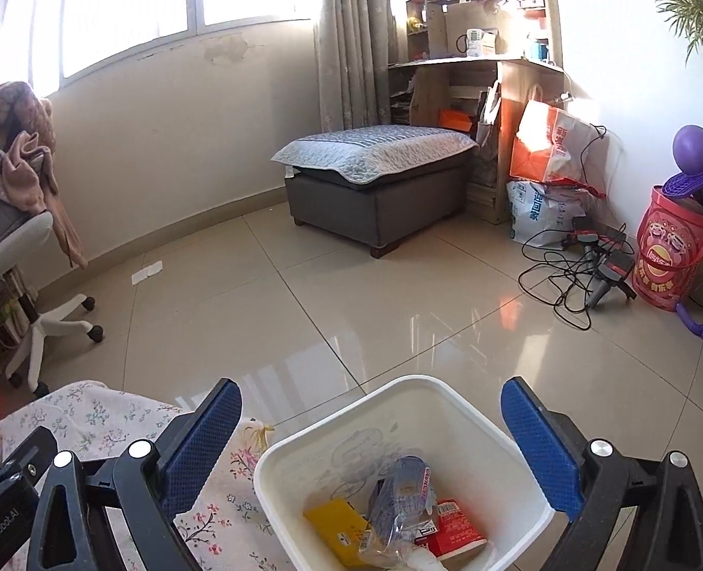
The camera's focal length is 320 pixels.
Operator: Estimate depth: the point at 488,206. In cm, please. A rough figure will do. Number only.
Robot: 122
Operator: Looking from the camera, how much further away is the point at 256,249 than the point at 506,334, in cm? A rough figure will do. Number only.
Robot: 57
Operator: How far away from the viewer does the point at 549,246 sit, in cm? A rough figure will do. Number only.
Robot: 102
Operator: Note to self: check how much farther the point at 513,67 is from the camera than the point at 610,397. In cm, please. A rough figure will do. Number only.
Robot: 40
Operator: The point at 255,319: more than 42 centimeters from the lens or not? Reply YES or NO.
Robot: YES
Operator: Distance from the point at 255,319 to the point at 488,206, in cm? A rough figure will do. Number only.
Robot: 100
